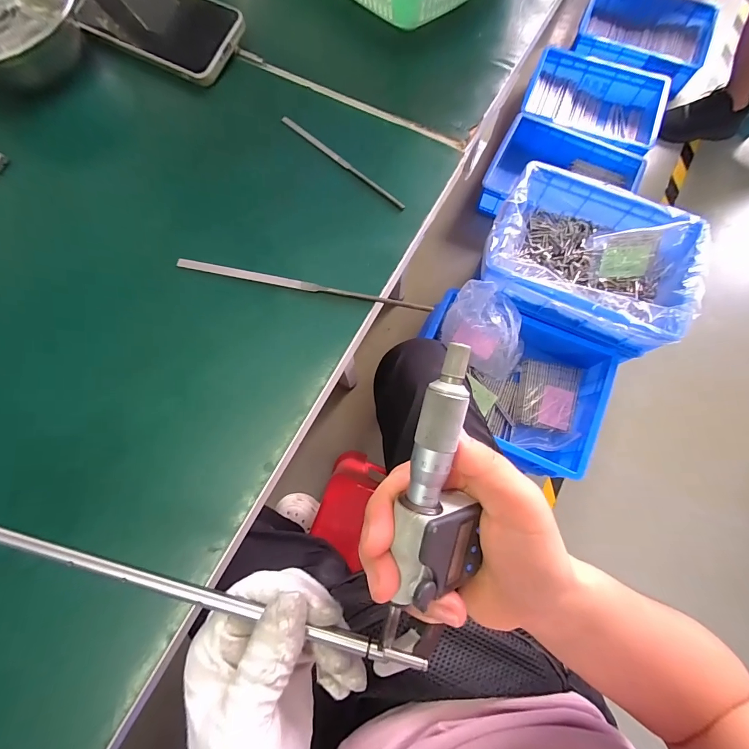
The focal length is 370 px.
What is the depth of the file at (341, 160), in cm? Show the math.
Endpoints: (282, 118), (404, 209)
Real span ≈ 12.6 cm
Span in the image = √((404 - 282)² + (209 - 118)²) = 152 px
Distance = focal length × real span / span in the image = 370 × 12.6 / 152 = 30.7 cm
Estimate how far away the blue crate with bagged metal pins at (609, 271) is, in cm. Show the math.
Endpoints: (491, 225), (701, 306)
Real span ≈ 47.8 cm
Span in the image = √((701 - 491)² + (306 - 225)²) = 225 px
Distance = focal length × real span / span in the image = 370 × 47.8 / 225 = 78.6 cm
